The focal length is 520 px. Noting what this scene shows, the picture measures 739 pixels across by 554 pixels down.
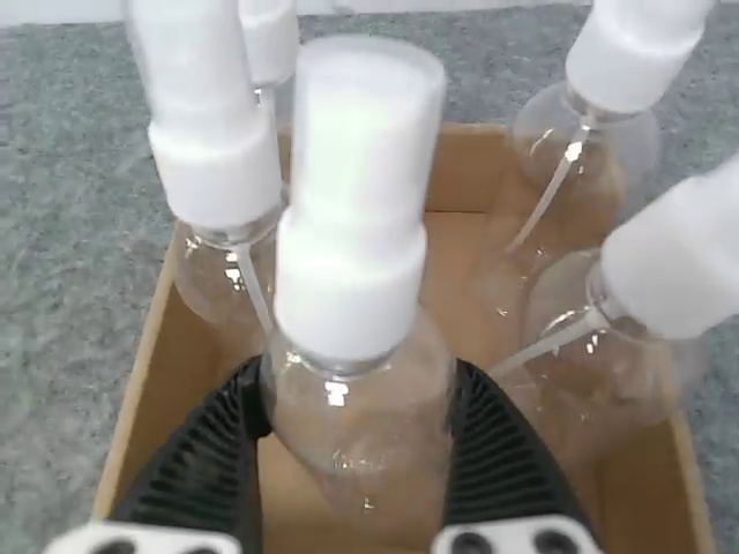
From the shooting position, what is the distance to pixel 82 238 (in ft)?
0.77

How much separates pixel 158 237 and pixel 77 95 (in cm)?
11.6

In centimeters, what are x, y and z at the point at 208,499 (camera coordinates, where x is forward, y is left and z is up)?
(8.6, 2.8, -3.6)

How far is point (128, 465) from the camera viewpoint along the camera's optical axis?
0.14 m

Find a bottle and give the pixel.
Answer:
[352, 347]

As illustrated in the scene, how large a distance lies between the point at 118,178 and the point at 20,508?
148 mm

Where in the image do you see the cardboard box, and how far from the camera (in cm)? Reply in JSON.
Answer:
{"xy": [136, 387], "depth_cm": 14.7}

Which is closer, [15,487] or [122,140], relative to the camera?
[15,487]

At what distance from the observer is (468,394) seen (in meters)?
0.12

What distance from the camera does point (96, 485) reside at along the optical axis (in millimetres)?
183

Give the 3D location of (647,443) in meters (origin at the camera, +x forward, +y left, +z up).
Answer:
(0.147, -0.075, -0.047)

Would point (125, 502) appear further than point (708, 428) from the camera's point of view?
No

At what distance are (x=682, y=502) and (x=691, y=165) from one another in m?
0.17

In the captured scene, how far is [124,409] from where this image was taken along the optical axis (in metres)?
0.14

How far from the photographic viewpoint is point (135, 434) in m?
0.14

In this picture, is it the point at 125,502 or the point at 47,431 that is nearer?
the point at 125,502

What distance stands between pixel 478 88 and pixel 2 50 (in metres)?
0.27

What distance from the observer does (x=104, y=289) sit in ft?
0.73

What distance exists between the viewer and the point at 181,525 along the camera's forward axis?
0.264 ft
